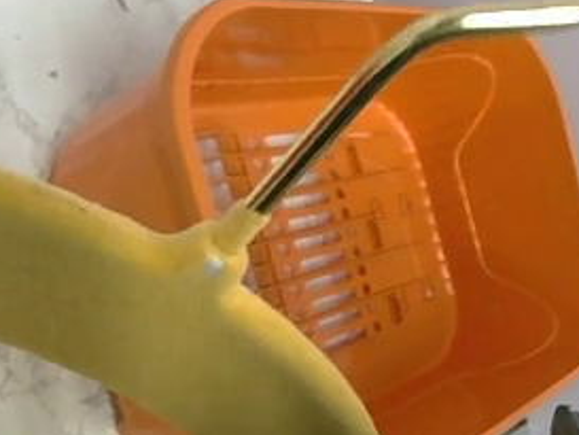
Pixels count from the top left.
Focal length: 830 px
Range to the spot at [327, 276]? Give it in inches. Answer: approx. 25.8 inches
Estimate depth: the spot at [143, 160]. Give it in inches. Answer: approx. 16.7 inches
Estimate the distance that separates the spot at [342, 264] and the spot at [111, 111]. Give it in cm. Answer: approx. 25.6 centimeters
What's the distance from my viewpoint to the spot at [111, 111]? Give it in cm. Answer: approx. 47.2 centimeters
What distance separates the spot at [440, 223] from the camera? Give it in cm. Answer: approx. 74.3 centimeters
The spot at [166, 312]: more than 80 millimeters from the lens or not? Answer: yes
